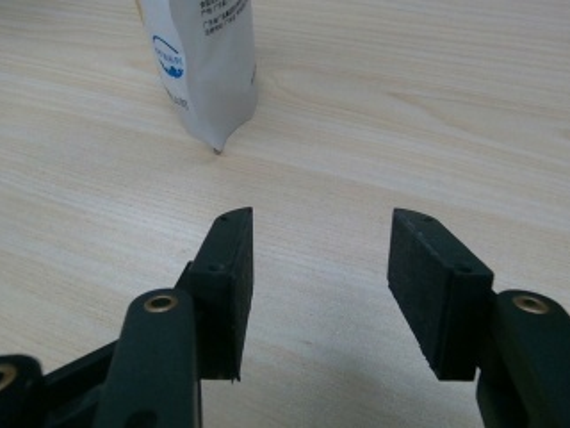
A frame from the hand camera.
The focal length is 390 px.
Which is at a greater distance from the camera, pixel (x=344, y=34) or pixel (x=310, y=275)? Pixel (x=344, y=34).
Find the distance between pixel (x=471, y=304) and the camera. 2.8 in.
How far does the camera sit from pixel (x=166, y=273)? 5.9 in.
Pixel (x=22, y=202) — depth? 6.8 in.
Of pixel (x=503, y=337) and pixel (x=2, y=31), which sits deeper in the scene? Pixel (x=2, y=31).
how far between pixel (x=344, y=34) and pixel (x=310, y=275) 7.1 in.
